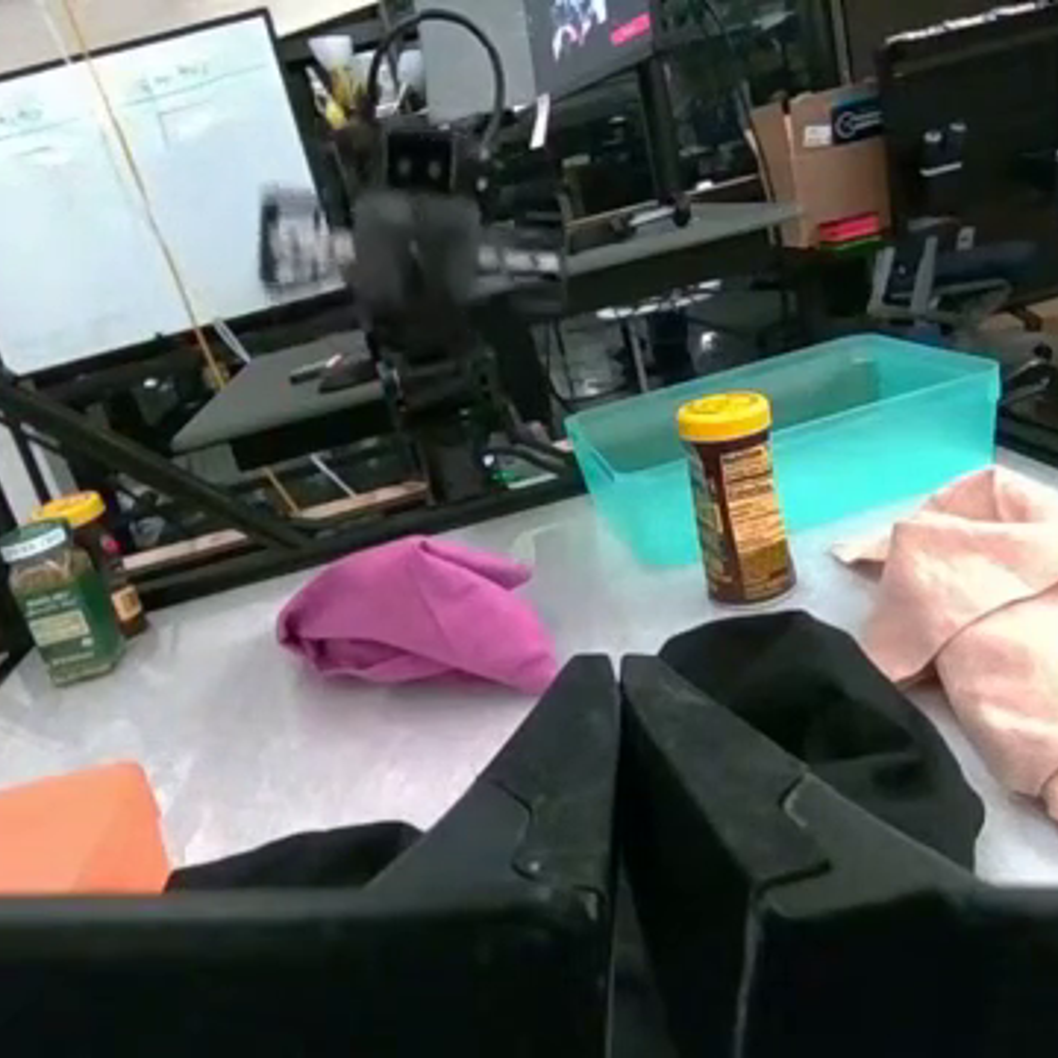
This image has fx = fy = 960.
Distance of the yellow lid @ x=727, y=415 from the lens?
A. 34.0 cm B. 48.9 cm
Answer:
B
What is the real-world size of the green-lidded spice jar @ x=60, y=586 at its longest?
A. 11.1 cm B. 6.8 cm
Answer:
A
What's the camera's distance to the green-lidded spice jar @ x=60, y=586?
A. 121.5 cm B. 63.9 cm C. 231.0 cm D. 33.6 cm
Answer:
B
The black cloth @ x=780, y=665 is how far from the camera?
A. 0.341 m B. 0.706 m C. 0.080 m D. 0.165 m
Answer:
A
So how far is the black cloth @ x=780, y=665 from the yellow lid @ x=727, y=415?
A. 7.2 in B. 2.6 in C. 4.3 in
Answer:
A
